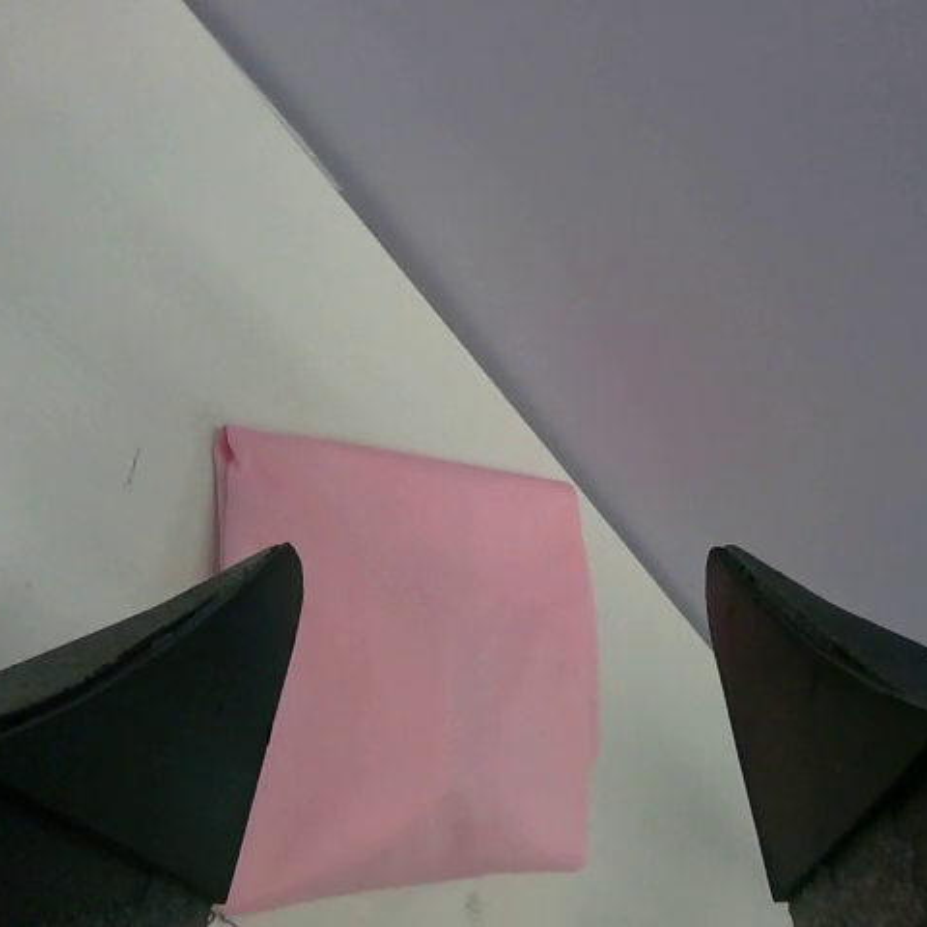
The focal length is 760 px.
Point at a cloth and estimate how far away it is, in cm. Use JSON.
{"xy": [433, 744], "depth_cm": 41.0}
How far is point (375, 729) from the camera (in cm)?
38.5
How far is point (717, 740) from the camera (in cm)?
61.9
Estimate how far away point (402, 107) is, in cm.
37.2
